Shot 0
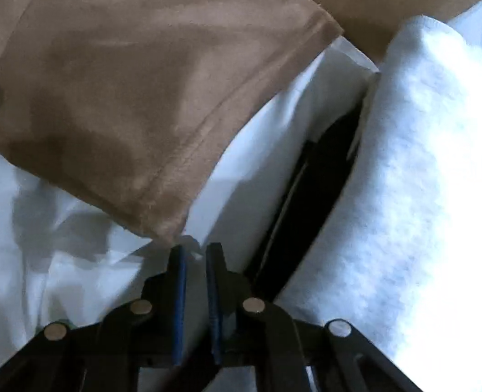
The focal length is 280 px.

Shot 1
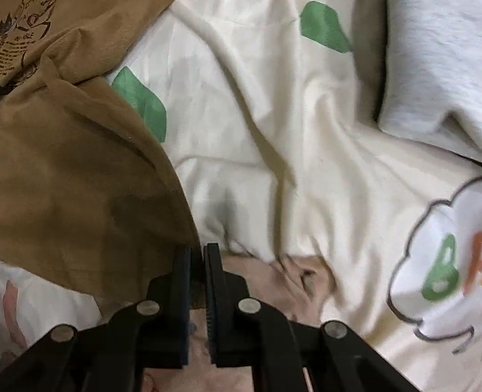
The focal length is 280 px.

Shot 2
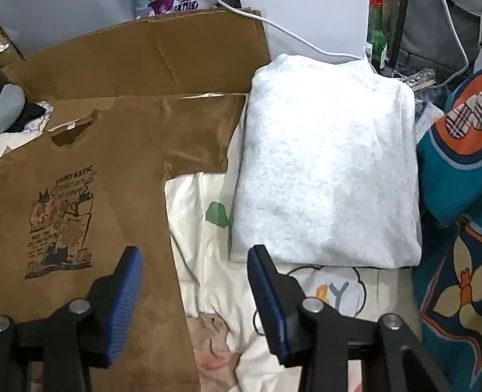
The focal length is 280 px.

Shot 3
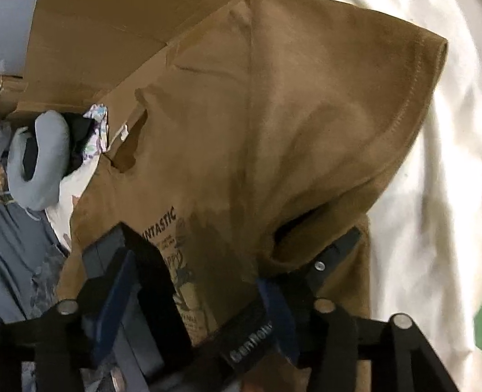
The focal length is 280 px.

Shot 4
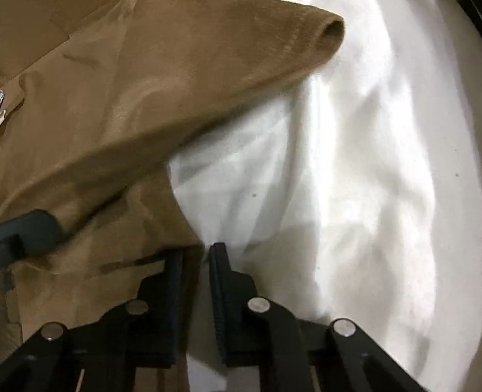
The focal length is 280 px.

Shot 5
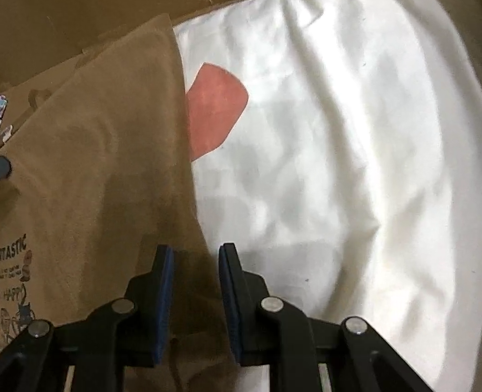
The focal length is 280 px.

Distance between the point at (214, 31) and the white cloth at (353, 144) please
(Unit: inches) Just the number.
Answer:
5.3
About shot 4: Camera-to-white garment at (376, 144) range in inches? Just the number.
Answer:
3.9
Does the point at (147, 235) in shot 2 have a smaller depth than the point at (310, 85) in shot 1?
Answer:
Nope.
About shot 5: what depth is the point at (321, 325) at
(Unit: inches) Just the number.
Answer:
3.0
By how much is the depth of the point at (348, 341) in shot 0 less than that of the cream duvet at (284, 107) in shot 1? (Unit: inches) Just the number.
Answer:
4.4
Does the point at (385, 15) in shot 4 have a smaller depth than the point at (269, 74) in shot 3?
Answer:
Yep.
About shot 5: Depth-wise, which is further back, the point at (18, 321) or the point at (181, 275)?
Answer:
point at (18, 321)
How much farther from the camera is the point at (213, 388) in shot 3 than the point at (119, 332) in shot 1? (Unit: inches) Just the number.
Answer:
1.3
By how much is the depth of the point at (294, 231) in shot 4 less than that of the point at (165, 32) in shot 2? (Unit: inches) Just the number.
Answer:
15.7
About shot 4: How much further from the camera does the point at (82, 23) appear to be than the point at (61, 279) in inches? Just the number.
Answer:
5.3
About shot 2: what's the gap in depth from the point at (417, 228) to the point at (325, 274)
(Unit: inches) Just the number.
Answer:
2.7
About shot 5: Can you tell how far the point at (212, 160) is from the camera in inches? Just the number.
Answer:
6.5
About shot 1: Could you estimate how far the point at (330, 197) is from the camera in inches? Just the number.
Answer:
6.8
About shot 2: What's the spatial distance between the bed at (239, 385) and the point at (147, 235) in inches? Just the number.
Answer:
11.8
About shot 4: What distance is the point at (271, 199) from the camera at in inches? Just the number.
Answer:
4.4
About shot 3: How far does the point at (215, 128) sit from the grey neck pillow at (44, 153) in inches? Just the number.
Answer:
19.8
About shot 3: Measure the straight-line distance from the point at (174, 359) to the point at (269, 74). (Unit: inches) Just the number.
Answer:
7.4
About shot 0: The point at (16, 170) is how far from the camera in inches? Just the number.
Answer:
5.5
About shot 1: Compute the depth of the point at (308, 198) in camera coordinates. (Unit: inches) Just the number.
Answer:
6.9
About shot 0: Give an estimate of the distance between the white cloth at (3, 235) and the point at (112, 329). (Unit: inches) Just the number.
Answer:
5.3
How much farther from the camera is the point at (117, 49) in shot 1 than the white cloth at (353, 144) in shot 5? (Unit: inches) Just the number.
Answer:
2.0
